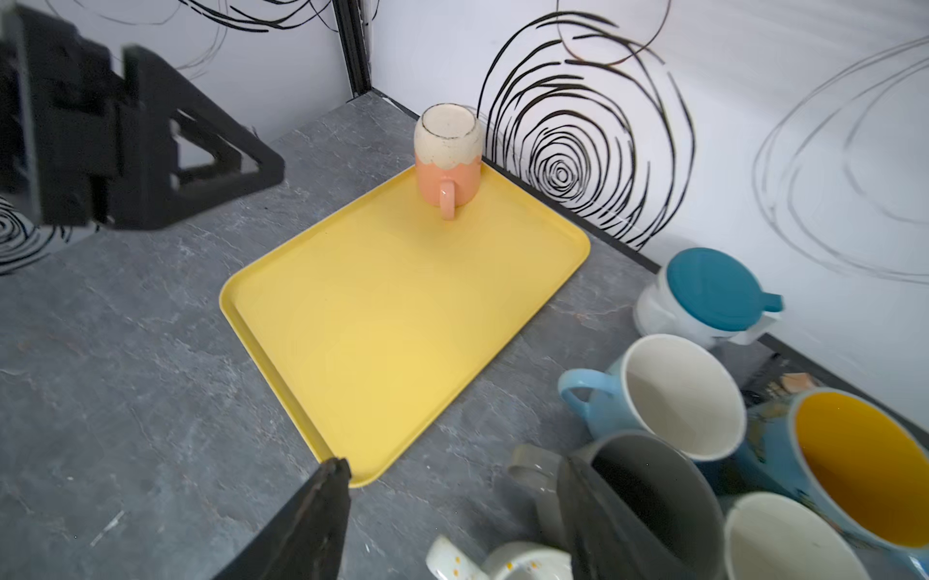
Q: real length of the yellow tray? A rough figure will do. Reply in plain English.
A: The estimate for the length of the yellow tray is 0.38 metres.
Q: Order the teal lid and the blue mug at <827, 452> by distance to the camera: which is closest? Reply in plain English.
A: The teal lid and the blue mug at <827, 452> differ in depth, and the closer of them is the blue mug.
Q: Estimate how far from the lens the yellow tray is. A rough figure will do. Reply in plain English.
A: From the lens, the yellow tray is about 0.37 metres away.
